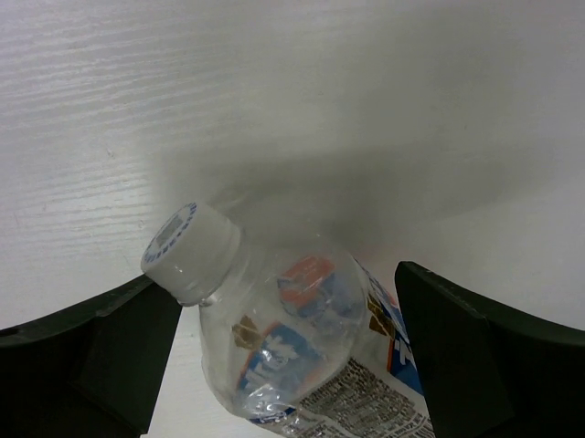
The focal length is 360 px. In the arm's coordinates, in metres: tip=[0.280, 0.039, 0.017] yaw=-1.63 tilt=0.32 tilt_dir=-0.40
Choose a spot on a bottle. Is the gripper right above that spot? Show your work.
Bottle: pixel (289, 312)
Where the gripper would land: (289, 267)
Gap right in the picture: about -0.004 m
Gap up in the picture: about 0.010 m (as if seen from straight overhead; perspective puts the point's pixel below the landing spot)
Picture right, in the arm's axes = (cos(yaw), sin(yaw)) = (cos(-1.63), sin(-1.63)) = (-0.059, -0.998)
Picture up, in the arm's axes = (-sin(yaw), cos(yaw)) = (0.998, -0.059)
Move = gap right * picture right + gap up * picture up = -0.004 * (-0.059, -0.998) + 0.010 * (0.998, -0.059) = (0.010, 0.003) m
Goal = tip + move = (0.280, 0.039) + (0.010, 0.003) = (0.290, 0.042) m
Length of the move = sqrt(0.010^2 + 0.003^2) = 0.010 m
Lined up (within 0.02 m)? 0.010 < 0.02, so yes
